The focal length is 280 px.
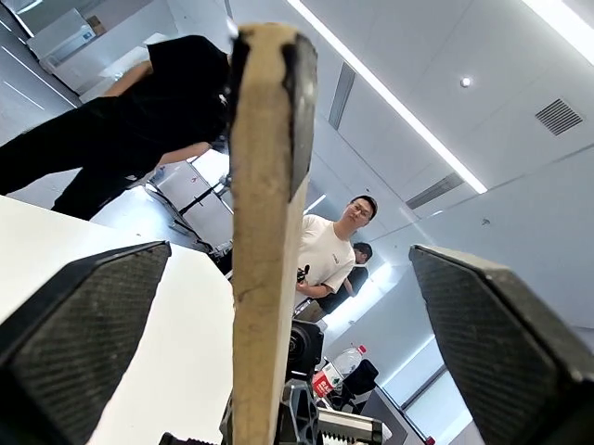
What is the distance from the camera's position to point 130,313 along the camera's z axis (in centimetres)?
7.7

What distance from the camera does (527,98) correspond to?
183.1 cm

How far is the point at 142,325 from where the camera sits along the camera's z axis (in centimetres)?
8.5

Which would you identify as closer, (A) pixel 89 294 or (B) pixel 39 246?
(A) pixel 89 294

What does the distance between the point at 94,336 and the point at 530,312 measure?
0.295 ft

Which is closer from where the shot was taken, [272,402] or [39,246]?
[272,402]

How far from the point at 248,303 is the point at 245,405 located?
0.108 feet

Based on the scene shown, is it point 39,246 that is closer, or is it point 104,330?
point 104,330

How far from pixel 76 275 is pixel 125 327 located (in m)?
0.02

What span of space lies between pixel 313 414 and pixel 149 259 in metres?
0.14

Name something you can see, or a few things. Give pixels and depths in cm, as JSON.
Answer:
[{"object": "bar", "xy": [264, 233], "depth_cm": 5.8}]

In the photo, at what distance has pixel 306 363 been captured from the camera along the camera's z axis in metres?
0.23

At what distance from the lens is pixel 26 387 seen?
0.04 metres

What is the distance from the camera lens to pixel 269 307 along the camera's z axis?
0.213ft

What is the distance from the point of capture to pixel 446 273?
0.251 feet

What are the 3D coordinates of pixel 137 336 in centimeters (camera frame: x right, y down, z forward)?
(-4.6, 2.9, 8.3)

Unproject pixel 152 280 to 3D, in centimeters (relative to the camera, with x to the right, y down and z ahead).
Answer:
(-4.6, 1.4, 8.9)

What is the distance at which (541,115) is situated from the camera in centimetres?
183.0
